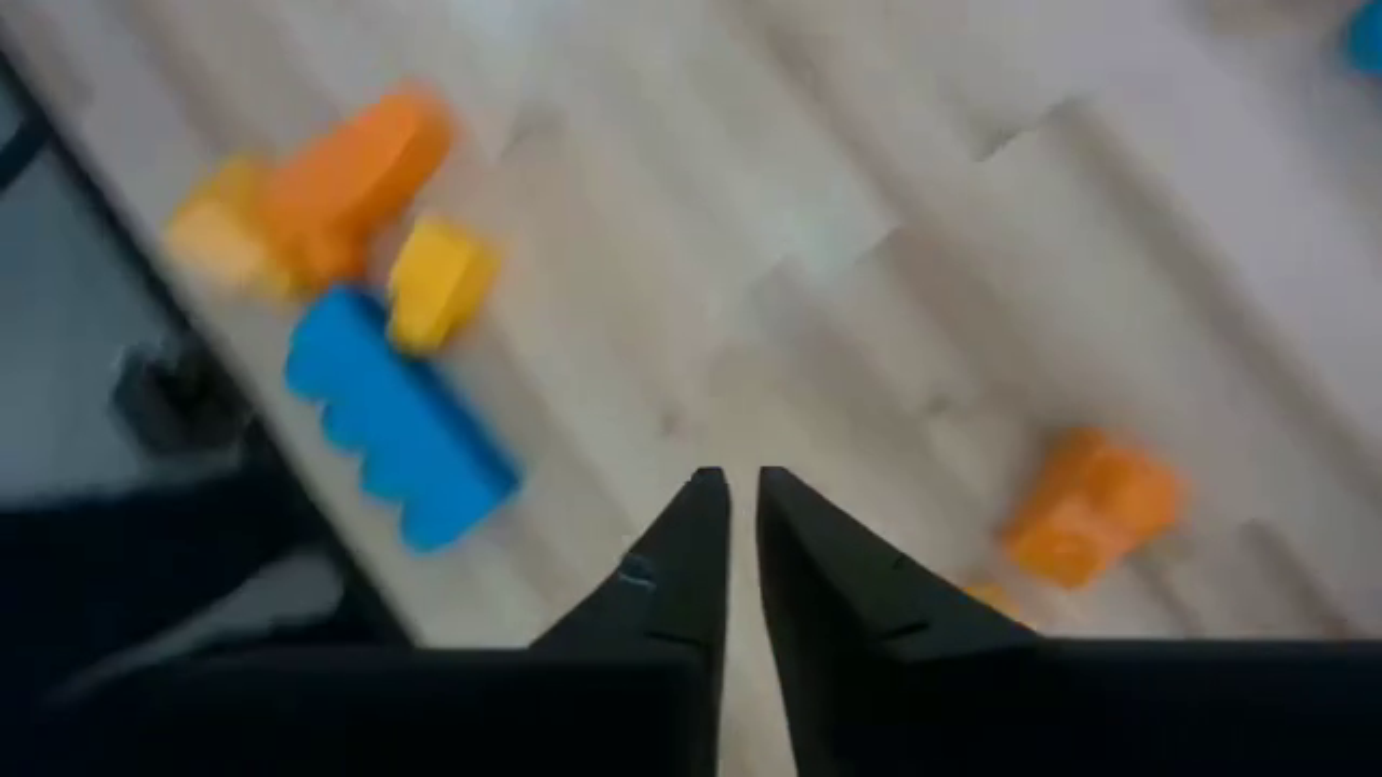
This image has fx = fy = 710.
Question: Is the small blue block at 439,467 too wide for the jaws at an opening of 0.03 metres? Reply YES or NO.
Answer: YES

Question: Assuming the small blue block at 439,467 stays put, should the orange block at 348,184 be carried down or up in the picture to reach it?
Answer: down

